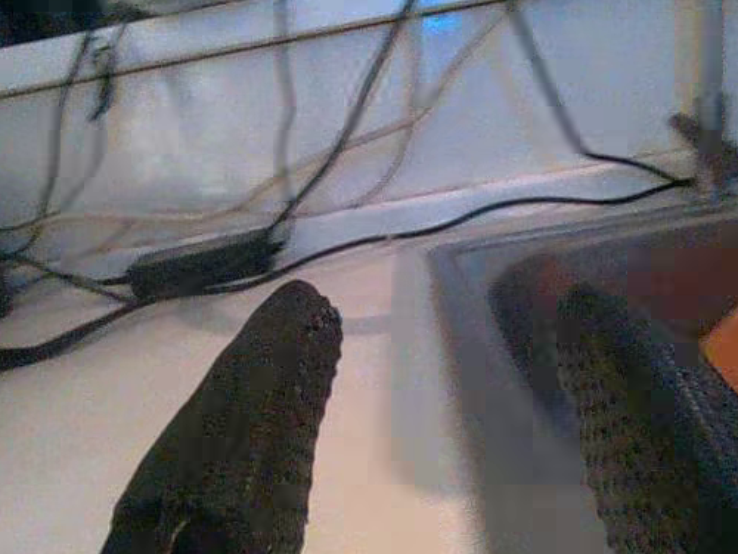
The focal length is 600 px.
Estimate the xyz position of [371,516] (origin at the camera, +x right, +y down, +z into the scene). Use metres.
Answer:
(0.001, 0.085, 0.212)

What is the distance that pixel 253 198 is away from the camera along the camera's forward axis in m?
0.562

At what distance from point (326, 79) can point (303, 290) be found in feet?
1.510

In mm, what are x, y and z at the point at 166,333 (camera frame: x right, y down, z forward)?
(-149, 42, 446)

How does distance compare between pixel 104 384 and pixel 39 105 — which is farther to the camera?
pixel 39 105

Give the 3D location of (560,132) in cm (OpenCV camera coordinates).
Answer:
(17.8, -13.4, 54.4)

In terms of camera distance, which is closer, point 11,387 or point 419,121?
point 11,387

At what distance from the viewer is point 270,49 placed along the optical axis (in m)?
0.521

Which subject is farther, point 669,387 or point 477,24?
point 477,24

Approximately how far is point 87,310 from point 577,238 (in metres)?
0.418

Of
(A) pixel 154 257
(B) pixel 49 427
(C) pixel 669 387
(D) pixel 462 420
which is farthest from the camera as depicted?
(A) pixel 154 257

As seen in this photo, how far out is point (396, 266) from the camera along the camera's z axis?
49.5cm

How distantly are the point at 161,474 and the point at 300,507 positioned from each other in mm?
23

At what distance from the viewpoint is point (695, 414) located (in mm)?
65

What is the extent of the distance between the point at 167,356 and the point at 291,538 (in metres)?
0.350

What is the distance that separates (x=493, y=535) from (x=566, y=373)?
11.2 cm

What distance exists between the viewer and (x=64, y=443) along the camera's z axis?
31.1 cm

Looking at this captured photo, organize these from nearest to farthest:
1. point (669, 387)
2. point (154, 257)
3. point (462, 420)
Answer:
1. point (669, 387)
2. point (462, 420)
3. point (154, 257)

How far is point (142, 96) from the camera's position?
54.2cm

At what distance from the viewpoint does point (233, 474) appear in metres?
0.063

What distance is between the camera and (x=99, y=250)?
58.4 cm

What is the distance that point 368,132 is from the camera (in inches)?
21.25

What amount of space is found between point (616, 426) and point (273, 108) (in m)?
0.505
